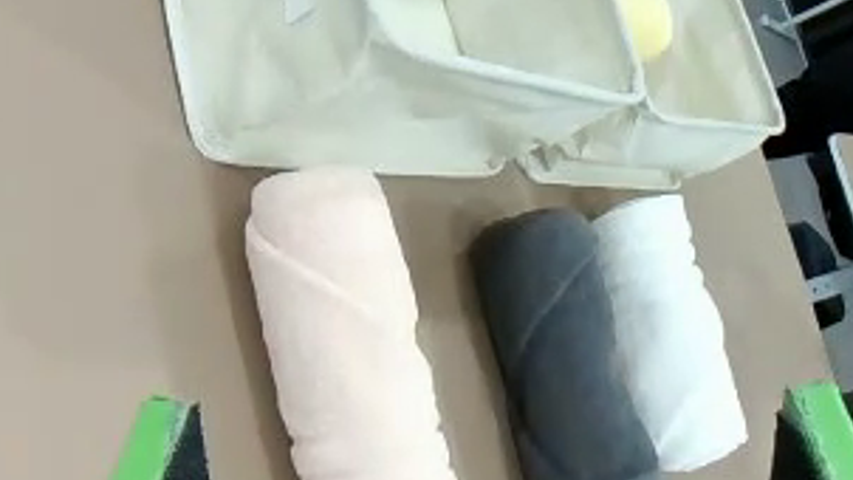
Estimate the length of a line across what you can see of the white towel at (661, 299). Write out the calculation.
Physical size: about 20.7 cm
Endpoints: (638, 200), (700, 464)
Size in the image = sqrt((700 - 638)^2 + (464 - 200)^2) = 271 px
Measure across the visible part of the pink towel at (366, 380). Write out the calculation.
Physical size: about 7.4 cm
Endpoints: (281, 400), (427, 367)
Size in the image = sqrt((427 - 281)^2 + (400 - 367)^2) = 150 px
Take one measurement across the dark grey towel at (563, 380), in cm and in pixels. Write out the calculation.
Physical size: about 6.9 cm
Endpoints: (509, 395), (616, 366)
Size in the image = sqrt((616 - 509)^2 + (395 - 366)^2) = 111 px
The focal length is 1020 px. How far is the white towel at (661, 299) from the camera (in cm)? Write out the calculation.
Depth = focal length * physical size / size in the image = 1020 * 20.7 / 271 = 77.9 cm
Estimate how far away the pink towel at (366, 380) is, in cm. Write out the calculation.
Depth = focal length * physical size / size in the image = 1020 * 7.4 / 150 = 50.3 cm
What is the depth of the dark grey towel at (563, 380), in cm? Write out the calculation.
Depth = focal length * physical size / size in the image = 1020 * 6.9 / 111 = 63.4 cm
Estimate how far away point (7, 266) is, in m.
0.410
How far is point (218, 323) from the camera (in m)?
0.493
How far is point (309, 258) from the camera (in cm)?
48.8
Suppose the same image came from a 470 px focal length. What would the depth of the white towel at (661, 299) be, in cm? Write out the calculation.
Depth = focal length * physical size / size in the image = 470 * 20.7 / 271 = 35.9 cm
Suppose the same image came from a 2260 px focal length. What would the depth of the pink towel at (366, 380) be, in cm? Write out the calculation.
Depth = focal length * physical size / size in the image = 2260 * 7.4 / 150 = 111.5 cm
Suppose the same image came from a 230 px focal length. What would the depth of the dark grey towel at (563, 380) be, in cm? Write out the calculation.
Depth = focal length * physical size / size in the image = 230 * 6.9 / 111 = 14.3 cm
